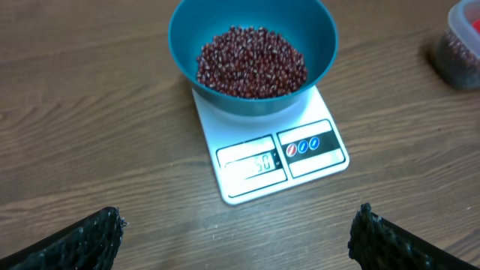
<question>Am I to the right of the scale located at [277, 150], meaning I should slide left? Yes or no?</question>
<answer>No.</answer>
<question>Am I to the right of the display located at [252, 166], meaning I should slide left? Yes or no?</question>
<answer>No.</answer>
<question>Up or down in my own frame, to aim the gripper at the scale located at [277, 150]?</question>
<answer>Move down.</answer>
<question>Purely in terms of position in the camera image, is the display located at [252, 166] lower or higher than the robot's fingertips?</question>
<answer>The display located at [252, 166] is higher in the camera image.</answer>
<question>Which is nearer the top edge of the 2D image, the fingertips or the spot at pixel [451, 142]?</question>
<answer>The spot at pixel [451, 142] is closer to the top edge than the fingertips.</answer>
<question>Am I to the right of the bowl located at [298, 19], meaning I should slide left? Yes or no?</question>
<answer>No.</answer>
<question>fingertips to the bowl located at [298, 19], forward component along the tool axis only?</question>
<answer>About 24.7 centimetres, forward only.</answer>
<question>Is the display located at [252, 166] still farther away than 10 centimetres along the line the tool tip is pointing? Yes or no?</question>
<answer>Yes.</answer>
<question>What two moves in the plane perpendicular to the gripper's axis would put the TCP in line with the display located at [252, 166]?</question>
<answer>Go 1.3 centimetres right and 7.8 centimetres down.</answer>
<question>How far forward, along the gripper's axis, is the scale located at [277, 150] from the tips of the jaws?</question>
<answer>About 17.2 centimetres along the axis.</answer>
